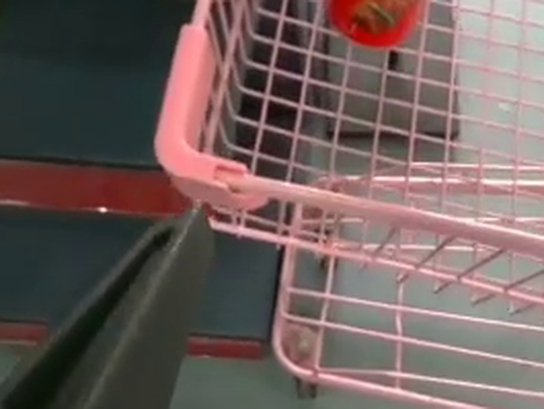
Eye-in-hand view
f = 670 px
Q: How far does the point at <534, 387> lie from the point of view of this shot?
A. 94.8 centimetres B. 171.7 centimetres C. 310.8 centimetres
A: A
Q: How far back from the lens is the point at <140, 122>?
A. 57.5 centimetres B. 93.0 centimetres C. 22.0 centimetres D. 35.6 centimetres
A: A
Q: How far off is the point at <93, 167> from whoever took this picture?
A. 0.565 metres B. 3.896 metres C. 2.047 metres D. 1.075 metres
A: A
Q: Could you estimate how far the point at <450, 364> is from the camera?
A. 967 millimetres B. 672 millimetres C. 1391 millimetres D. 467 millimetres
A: A
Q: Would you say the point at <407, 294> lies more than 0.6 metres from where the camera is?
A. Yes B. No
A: A
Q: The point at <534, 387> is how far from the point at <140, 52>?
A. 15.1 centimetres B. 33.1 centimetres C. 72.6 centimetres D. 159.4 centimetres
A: C
